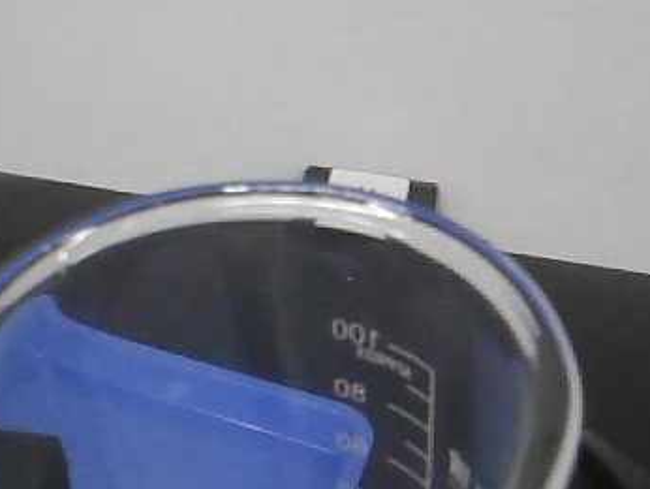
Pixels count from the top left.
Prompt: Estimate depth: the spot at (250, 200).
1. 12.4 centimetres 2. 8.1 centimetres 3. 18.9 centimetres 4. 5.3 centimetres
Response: 1. 12.4 centimetres

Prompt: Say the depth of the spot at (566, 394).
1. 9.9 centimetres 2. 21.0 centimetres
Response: 1. 9.9 centimetres

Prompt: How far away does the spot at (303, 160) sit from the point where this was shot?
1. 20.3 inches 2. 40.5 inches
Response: 2. 40.5 inches

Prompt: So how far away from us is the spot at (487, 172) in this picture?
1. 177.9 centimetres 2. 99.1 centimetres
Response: 2. 99.1 centimetres

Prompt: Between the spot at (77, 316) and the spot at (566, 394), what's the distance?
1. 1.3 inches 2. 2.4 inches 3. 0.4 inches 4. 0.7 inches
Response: 2. 2.4 inches

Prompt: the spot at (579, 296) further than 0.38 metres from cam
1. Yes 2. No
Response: 1. Yes

